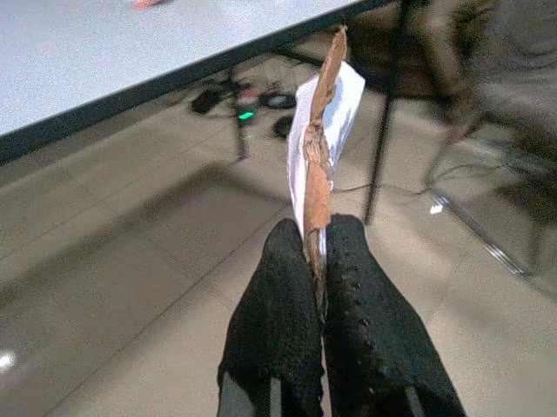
Checking: how far is the flat torn wrapper located at (325,122) from the spot at (468,278)?
[a] 107.7 cm
[b] 76.2 cm
-> a
Checking: how far is the spot at (512,47) from the spot at (342,93)?
[a] 231.5 cm
[b] 23.8 cm
[c] 50.8 cm
[d] 108.4 cm
-> d
Checking: how far is the spot at (491,103) from the spot at (473,95)?
[a] 6.1 cm
[b] 9.4 cm
[c] 14.7 cm
[d] 23.0 cm
-> a
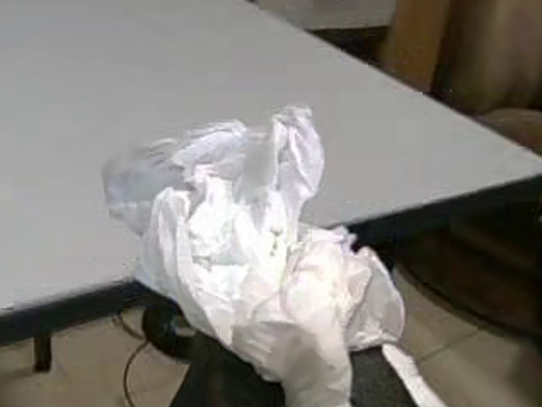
Checking: how far is the crumpled white tissue located at (258,257) from the spot at (237,295)?
-> 0.7 cm
Checking: how far is the spot at (379,355) from the spot at (253,389)?
-> 1.8 cm
Checking: how far is the spot at (254,203) from the spot at (445,118)?
[a] 11.8 cm
[b] 38.7 cm
[c] 70.2 cm
[d] 21.4 cm
-> b
